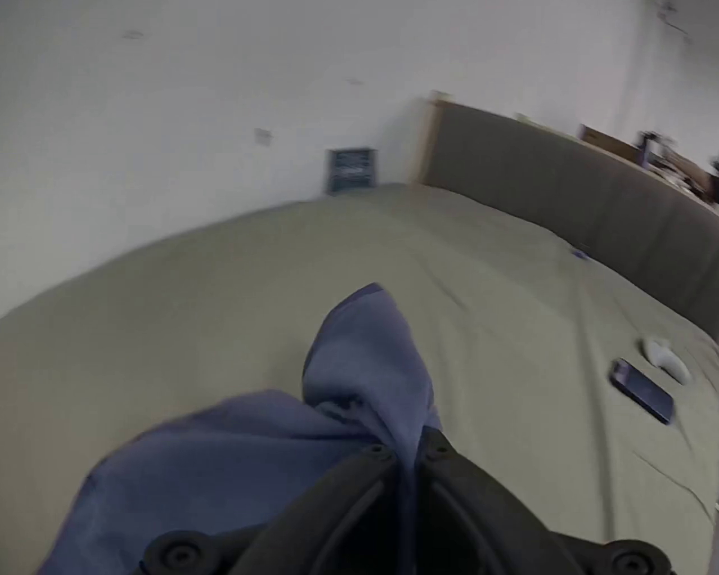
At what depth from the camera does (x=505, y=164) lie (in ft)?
2.707

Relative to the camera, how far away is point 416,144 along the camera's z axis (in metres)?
1.074

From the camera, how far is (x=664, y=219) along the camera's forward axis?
1.688 feet

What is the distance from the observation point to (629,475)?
264 mm

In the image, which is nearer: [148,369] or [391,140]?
[148,369]

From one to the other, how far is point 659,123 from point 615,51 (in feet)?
7.470

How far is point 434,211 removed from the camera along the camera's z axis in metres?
0.856

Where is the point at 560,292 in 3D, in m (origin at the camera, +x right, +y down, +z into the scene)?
(0.421, 0.008, 0.581)

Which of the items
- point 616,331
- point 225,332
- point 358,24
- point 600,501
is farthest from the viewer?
point 358,24

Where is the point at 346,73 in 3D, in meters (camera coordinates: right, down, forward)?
(-0.059, -0.606, 0.783)

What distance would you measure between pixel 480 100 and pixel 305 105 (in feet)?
2.870

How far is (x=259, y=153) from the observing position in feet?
2.502

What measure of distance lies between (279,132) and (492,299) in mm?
667

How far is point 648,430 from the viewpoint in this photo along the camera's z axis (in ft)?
1.042

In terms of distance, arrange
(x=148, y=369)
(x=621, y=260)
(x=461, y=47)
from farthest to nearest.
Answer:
(x=461, y=47) → (x=621, y=260) → (x=148, y=369)

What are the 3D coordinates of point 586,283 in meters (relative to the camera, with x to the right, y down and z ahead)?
(0.521, -0.014, 0.610)

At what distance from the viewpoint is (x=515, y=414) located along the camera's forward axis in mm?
354

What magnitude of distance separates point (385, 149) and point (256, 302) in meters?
0.766

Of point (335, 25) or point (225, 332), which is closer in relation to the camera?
point (225, 332)

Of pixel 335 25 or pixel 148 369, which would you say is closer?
pixel 148 369

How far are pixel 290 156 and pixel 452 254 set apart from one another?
516mm

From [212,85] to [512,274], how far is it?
31.14 inches

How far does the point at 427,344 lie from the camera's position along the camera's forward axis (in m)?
0.450
